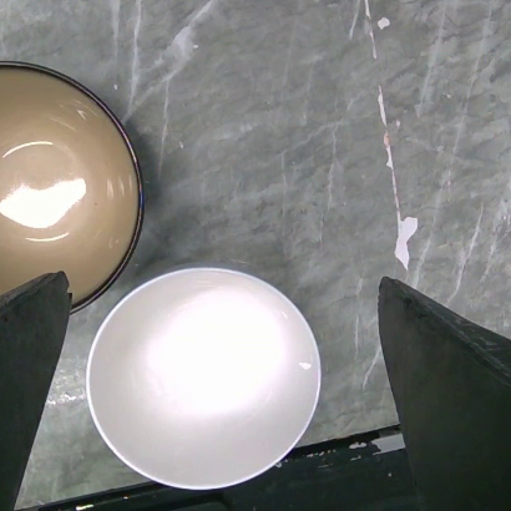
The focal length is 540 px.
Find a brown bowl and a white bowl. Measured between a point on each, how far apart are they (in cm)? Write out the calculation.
Brown bowl: pixel (10, 185), depth ≈ 29.7 cm
White bowl: pixel (203, 378), depth ≈ 31.9 cm
Difference across the image ≈ 15.4 cm
Depth difference = 31.9 − 29.7 = 2.2 cm
Straight-line distance = √(difference across the image² + depth difference²) = √(15.4² + 2.2²) = 15.6 cm
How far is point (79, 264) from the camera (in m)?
0.288
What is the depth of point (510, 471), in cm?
7.6
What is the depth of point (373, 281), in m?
0.341
